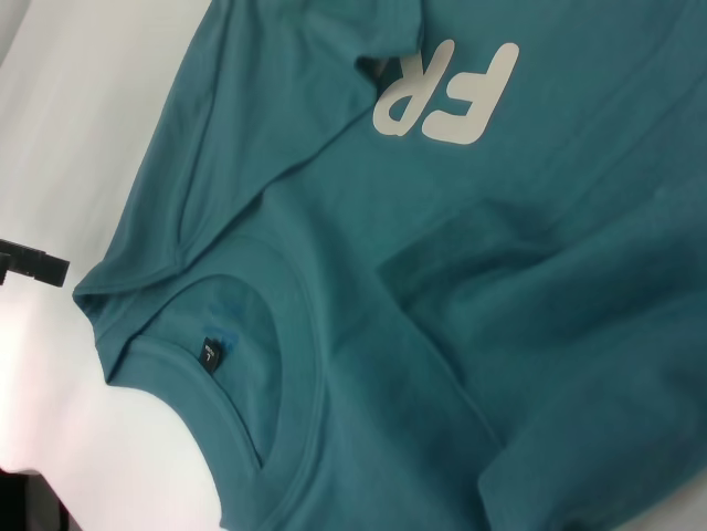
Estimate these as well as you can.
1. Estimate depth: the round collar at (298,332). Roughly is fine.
0.32 m.
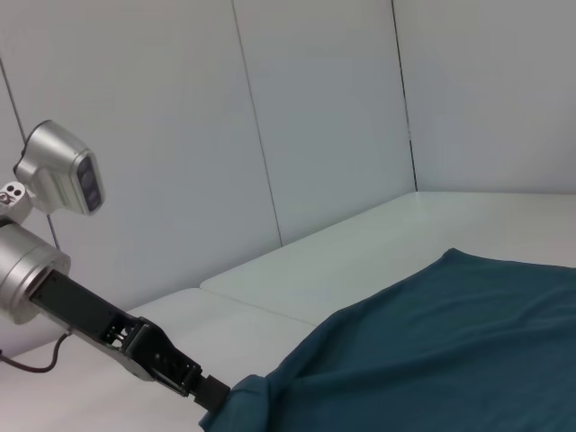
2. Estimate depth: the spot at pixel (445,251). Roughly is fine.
0.83 m.
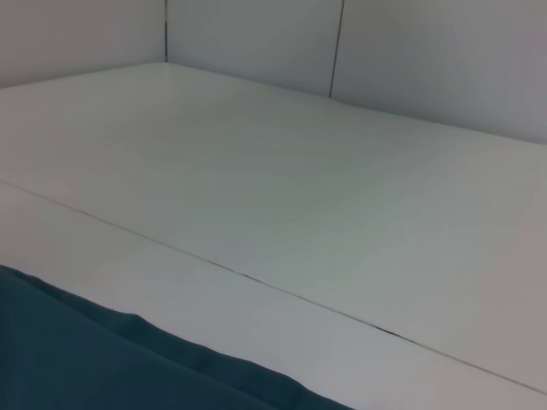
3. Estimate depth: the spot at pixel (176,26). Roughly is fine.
1.06 m.
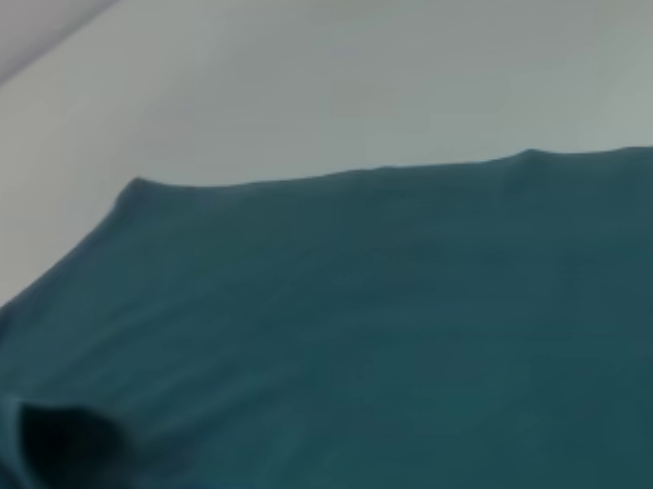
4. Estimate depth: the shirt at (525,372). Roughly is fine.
0.46 m.
